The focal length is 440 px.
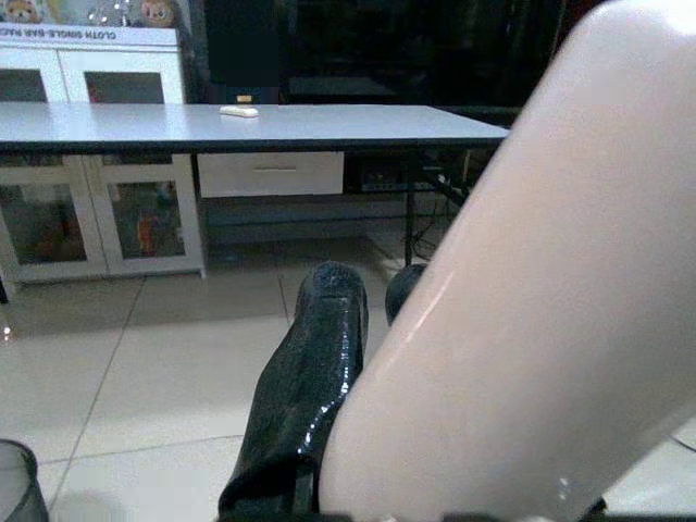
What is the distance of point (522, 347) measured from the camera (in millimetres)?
53

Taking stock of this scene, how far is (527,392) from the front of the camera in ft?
0.176

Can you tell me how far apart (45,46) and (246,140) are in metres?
0.810

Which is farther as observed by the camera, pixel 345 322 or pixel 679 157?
pixel 345 322

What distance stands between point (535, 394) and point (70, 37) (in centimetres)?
156.7

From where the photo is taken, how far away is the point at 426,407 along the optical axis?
6.0cm

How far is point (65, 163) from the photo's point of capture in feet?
4.469

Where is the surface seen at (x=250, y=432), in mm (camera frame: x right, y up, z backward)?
(-16, -28, -70)

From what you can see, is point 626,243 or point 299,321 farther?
point 299,321

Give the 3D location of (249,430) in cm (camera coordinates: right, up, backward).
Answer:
(-1.6, -2.8, -7.1)

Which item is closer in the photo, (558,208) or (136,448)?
(558,208)

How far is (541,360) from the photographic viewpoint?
52mm

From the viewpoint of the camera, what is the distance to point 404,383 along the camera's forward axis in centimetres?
6.3

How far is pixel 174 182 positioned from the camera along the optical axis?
1.455m

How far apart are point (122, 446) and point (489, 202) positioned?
112.6 cm

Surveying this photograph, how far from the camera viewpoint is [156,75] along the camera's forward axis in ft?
4.319

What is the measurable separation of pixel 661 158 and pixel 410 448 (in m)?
0.047

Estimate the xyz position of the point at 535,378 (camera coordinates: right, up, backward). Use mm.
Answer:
(23, -15, -53)

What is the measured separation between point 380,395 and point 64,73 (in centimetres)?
156.0

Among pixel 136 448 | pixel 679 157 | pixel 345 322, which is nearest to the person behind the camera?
pixel 679 157

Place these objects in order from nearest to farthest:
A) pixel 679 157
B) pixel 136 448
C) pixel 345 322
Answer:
1. pixel 679 157
2. pixel 345 322
3. pixel 136 448

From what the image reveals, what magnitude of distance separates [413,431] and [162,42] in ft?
4.902

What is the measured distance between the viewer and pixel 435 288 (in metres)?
0.062
